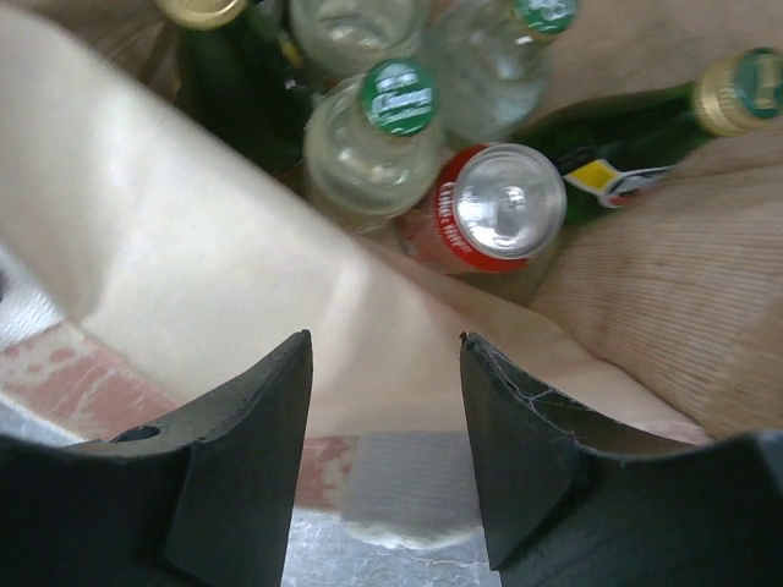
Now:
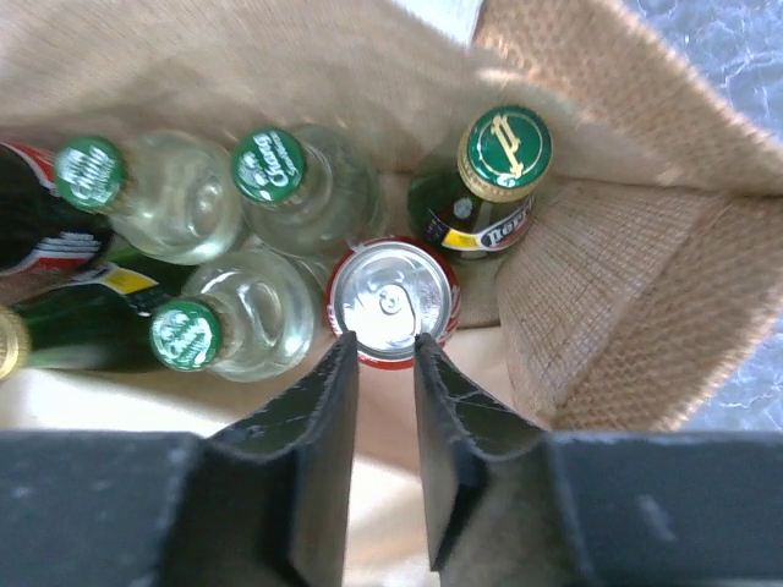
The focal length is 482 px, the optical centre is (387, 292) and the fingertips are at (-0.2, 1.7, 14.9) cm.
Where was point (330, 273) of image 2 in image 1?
[454, 155]
